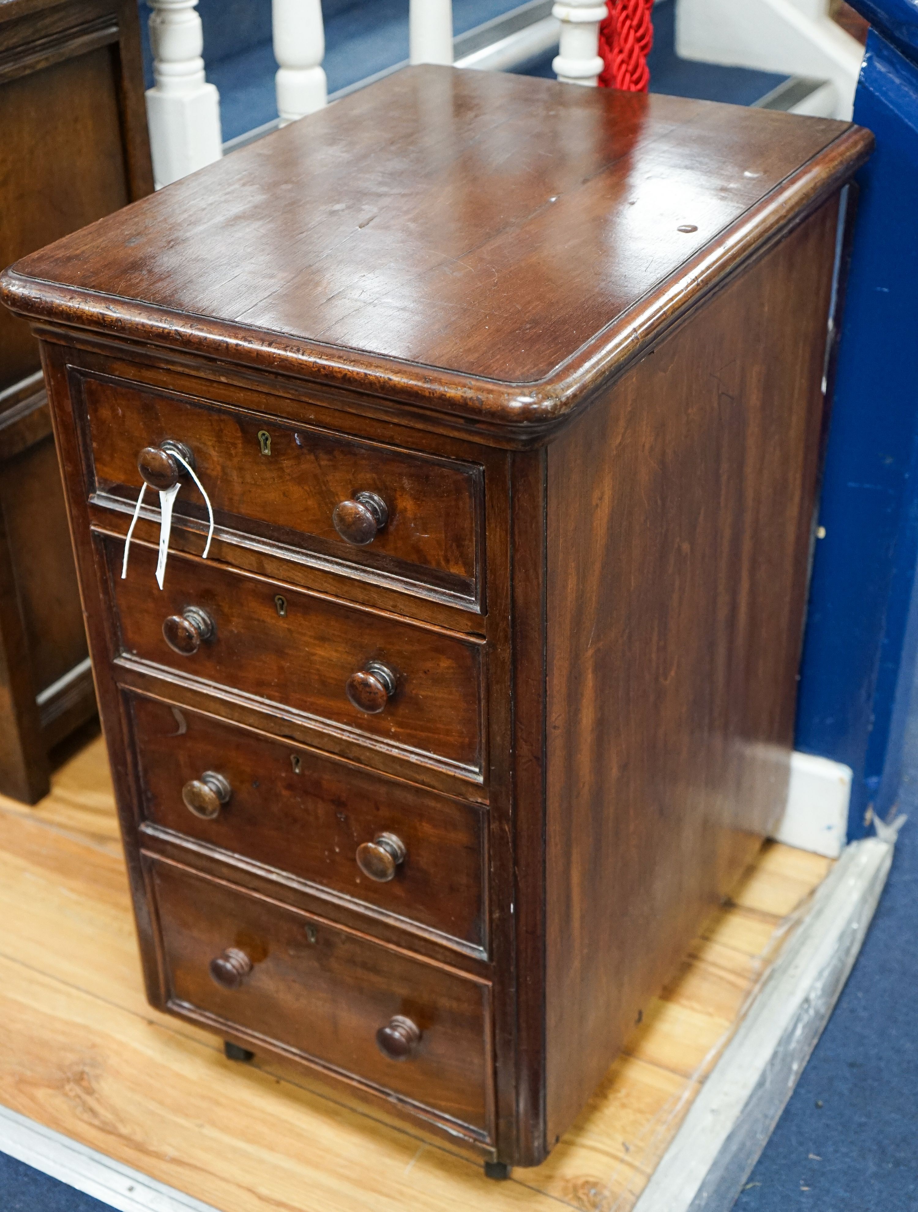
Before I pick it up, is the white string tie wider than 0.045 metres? Yes
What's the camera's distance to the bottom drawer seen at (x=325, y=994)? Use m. 1.76 metres
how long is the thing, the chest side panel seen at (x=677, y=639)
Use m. 0.75 metres
